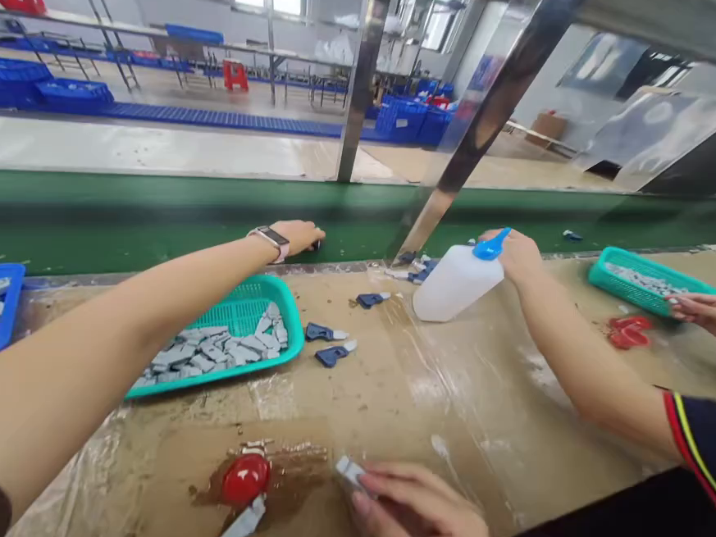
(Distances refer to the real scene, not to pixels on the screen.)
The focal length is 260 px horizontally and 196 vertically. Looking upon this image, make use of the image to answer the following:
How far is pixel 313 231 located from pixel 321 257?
67mm

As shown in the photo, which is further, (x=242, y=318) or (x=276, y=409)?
(x=242, y=318)

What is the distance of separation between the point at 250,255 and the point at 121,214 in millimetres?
471

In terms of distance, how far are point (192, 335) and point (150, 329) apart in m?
0.13

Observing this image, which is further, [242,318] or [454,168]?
[242,318]

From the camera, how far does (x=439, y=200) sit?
1.084ft

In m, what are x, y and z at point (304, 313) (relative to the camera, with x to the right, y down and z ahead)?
(-0.077, 0.085, 0.371)

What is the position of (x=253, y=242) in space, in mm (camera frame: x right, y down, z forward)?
(-126, -41, 313)

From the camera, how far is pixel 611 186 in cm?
124.3

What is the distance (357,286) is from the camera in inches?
16.64

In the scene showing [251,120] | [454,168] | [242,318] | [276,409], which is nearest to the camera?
[276,409]

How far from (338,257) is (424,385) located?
0.29m

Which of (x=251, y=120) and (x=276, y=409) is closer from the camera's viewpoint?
(x=276, y=409)

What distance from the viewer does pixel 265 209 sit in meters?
0.65

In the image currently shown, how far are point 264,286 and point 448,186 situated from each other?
286 mm

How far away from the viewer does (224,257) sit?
0.28 meters

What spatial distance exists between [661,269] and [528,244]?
443 mm

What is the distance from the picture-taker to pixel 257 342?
0.30m

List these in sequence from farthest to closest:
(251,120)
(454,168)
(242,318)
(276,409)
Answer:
(251,120) > (242,318) > (454,168) > (276,409)

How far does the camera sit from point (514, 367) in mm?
369

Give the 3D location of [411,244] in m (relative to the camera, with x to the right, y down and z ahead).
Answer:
(0.100, -0.059, 0.503)

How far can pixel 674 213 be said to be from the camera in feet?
5.39

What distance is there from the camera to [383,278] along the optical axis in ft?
1.47
